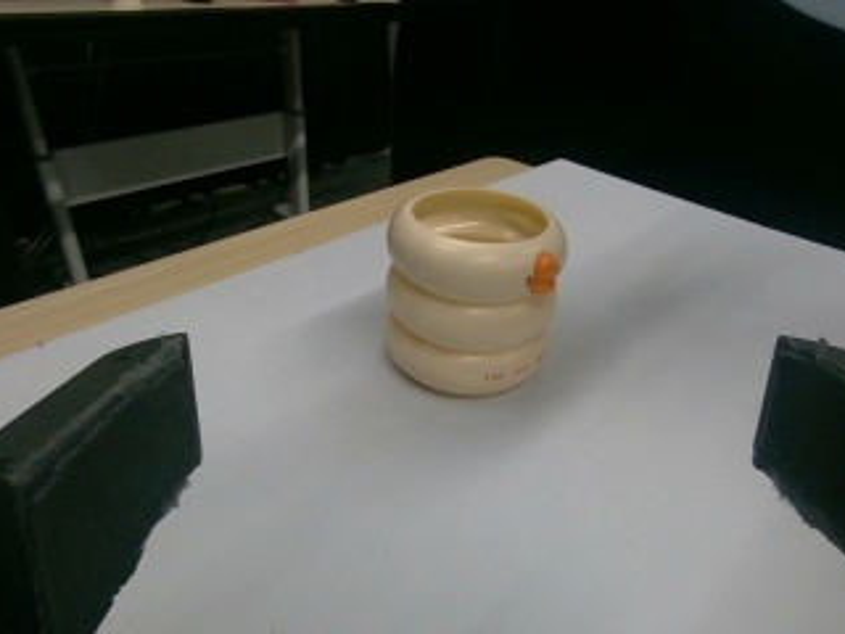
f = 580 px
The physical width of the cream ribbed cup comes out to 3.7 inches.
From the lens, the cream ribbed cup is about 11.7 inches away.
